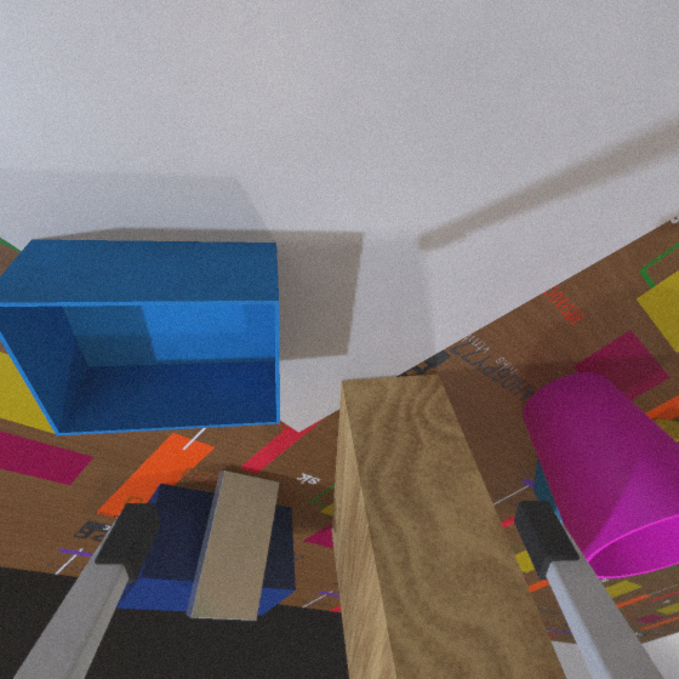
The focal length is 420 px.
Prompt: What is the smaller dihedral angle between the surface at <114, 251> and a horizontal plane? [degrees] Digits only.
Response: 90

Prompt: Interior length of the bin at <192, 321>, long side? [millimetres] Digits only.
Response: 93

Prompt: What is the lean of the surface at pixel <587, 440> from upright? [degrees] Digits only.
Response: 8

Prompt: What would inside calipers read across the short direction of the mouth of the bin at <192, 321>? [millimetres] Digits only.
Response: 68

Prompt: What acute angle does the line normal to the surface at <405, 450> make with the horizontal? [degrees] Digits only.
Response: 0

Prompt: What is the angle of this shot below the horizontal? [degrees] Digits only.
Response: 48

